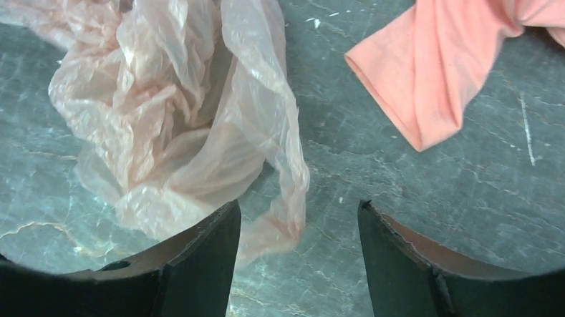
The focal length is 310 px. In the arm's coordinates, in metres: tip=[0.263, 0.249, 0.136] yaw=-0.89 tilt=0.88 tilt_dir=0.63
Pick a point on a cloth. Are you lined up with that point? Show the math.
Cloth: pixel (420, 64)
Where the gripper would land, going straight down: (292, 193)
Offset right in the picture ≈ 0.115 m
Offset up in the picture ≈ 0.113 m
Picture right, in the arm's axes = (cos(yaw), sin(yaw)) = (cos(-0.89), sin(-0.89)) = (0.629, -0.777)
Picture up, in the arm's axes = (-sin(yaw), cos(yaw)) = (0.777, 0.629)
Move = offset right * picture right + offset up * picture up = 0.115 * (0.629, -0.777) + 0.113 * (0.777, 0.629) = (0.160, -0.018) m
Goal = tip + move = (0.263, 0.249) + (0.160, -0.018) = (0.423, 0.231) m
Length of the move = sqrt(0.160^2 + (-0.018)^2) = 0.161 m
Lined up (within 0.02 m)? 0.161 >= 0.02, so no
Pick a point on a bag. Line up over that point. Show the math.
Bag: pixel (171, 94)
Where the gripper would land, going straight down: (292, 193)
Offset right in the picture ≈ -0.089 m
Offset up in the picture ≈ 0.073 m
Picture right, in the arm's axes = (cos(yaw), sin(yaw)) = (cos(-0.89), sin(-0.89)) = (0.629, -0.777)
Picture up, in the arm's axes = (-sin(yaw), cos(yaw)) = (0.777, 0.629)
Move = offset right * picture right + offset up * picture up = -0.089 * (0.629, -0.777) + 0.073 * (0.777, 0.629) = (0.001, 0.115) m
Goal = tip + move = (0.263, 0.249) + (0.001, 0.115) = (0.264, 0.364) m
Length of the move = sqrt(0.001^2 + 0.115^2) = 0.115 m
Already lined up (within 0.02 m)? 0.115 >= 0.02, so no
